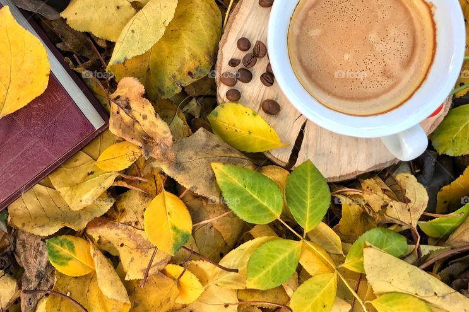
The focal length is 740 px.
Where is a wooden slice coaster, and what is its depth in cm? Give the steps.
Location: (289, 120)
Edges: (234, 8), (353, 176)
Size in the image = √((353 − 234)² + (176 − 8)²) = 206 px
Real size ≈ 11.0 cm
Distance = focal length × real size / size in the image = 740 × 11.0 / 206 = 39.5 cm
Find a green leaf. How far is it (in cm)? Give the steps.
Location: (243, 128)
Edges: (210, 112), (283, 145)
Size in the image = √((283 − 210)² + (145 − 112)²) = 80 px
Real size ≈ 4.2 cm
Distance = focal length × real size / size in the image = 740 × 4.2 / 80 = 38.9 cm
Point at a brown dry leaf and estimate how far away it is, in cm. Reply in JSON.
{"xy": [418, 285], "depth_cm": 38.1}
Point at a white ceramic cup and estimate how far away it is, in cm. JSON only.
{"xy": [437, 75], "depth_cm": 37.2}
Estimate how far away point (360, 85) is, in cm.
39.2
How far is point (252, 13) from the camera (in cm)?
39.4
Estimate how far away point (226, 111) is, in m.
0.40
